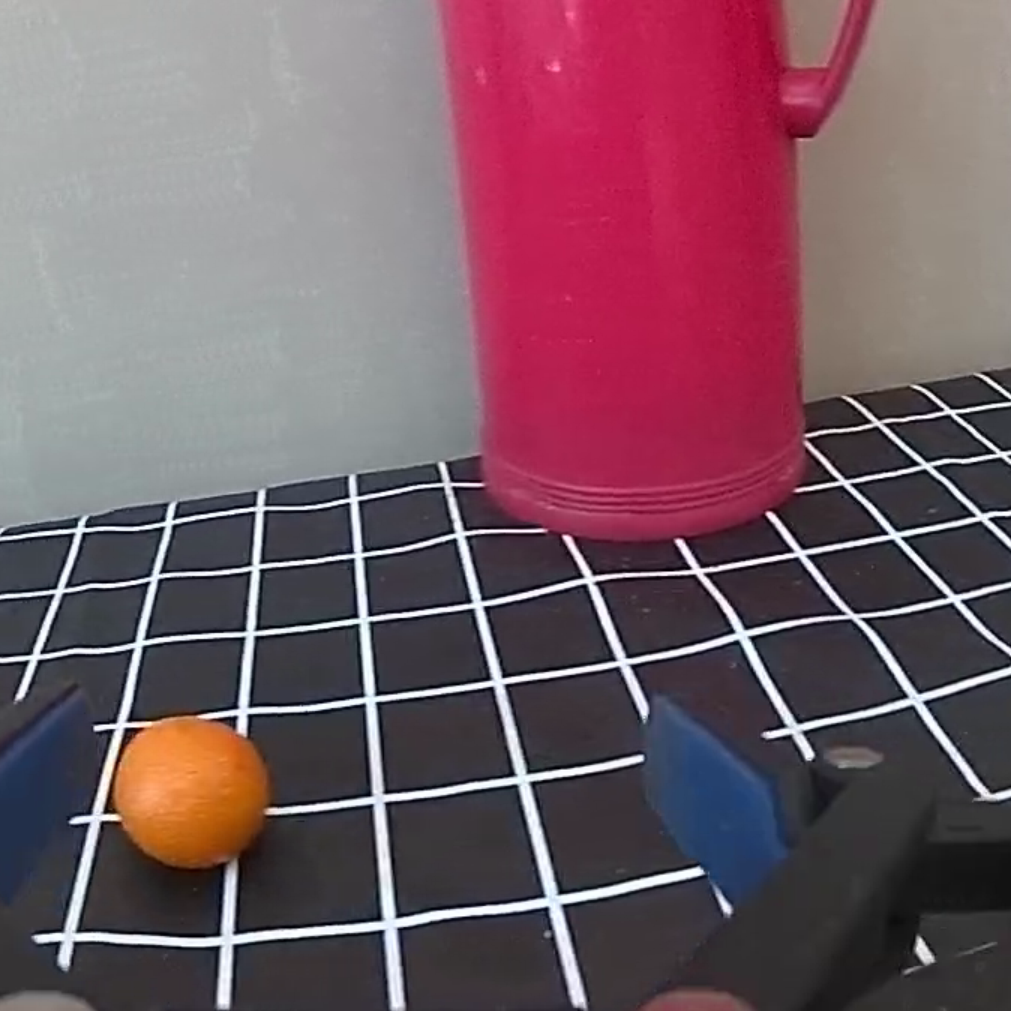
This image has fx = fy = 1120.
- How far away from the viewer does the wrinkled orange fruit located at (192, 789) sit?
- Close to 9.9 inches.
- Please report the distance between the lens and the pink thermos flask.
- It's roughly 13.7 inches from the lens.
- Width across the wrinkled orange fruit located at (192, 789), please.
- About 1.5 inches across.
